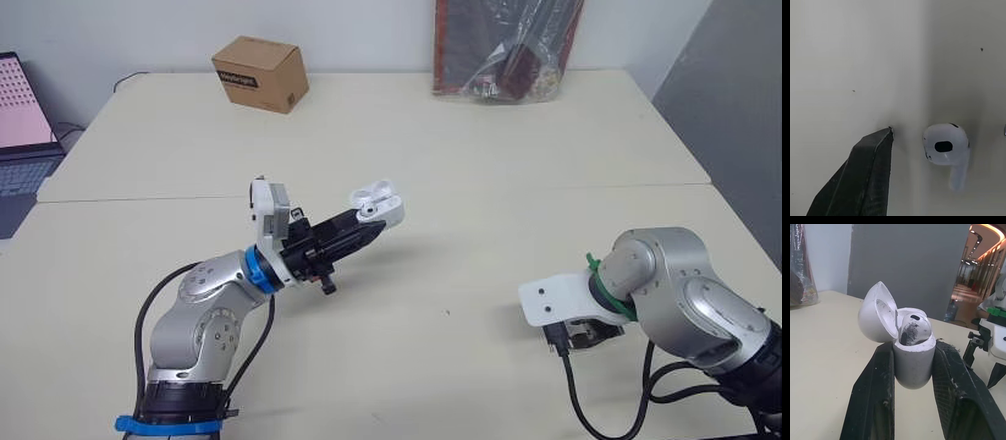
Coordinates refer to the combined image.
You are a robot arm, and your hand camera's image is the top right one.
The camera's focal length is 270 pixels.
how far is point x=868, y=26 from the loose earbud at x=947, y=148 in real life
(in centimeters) 5.0 cm
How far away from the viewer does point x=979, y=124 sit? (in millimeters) 97 mm
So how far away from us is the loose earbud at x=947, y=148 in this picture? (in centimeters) 9.8 cm
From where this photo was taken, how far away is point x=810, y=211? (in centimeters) 6.8 cm
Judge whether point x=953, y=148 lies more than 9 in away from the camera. no
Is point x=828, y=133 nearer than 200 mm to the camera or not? yes
